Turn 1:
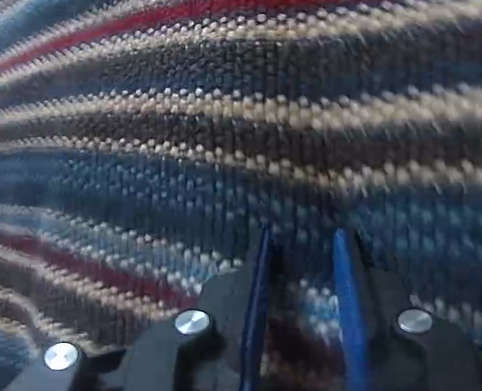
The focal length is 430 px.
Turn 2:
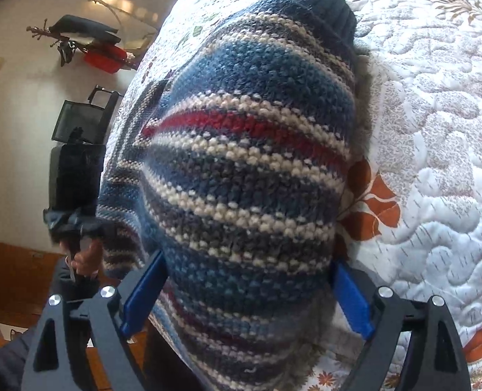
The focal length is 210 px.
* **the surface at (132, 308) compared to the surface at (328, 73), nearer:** the surface at (132, 308)
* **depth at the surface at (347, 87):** 0.100 m
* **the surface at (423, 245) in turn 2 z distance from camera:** 0.083 m
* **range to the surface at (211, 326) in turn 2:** 0.095 m
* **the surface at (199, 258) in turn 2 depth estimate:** 0.091 m
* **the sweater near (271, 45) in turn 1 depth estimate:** 0.125 m
